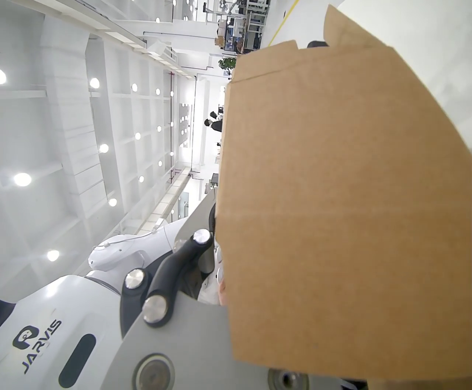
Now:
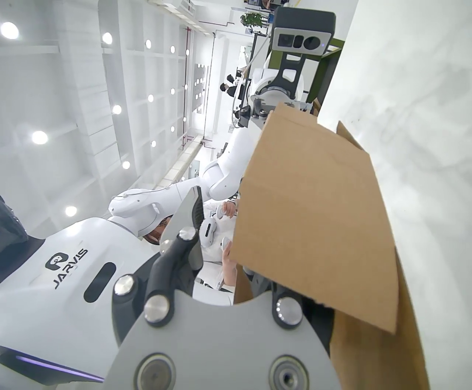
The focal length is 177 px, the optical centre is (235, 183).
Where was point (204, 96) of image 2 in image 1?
[190, 131]
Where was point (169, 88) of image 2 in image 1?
[155, 125]
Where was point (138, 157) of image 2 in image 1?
[125, 194]
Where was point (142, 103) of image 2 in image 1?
[130, 141]
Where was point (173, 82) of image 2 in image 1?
[160, 120]
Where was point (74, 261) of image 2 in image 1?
[46, 337]
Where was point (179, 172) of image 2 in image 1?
[168, 205]
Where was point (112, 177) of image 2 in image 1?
[98, 217]
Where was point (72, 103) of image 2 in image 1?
[58, 144]
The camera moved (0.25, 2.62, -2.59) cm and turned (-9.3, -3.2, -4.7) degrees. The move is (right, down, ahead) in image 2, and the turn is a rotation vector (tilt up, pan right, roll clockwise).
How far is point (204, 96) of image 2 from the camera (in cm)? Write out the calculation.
Same point in image 1: (190, 131)
Lens distortion: small
With the camera's turn undone = (190, 131) rotated by (9.3, 3.2, 4.7) degrees = (204, 95)
Disparity in y = 95 - 96 = -1 px, too small to triangulate
Depth ≈ 606.5 cm
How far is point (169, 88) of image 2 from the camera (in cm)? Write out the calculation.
Same point in image 1: (155, 125)
Lens distortion: small
With the camera's turn undone = (155, 125) rotated by (9.3, 3.2, 4.7) degrees = (168, 86)
Disparity in y = 86 - 88 = -2 px, too small to triangulate
Depth ≈ 535.7 cm
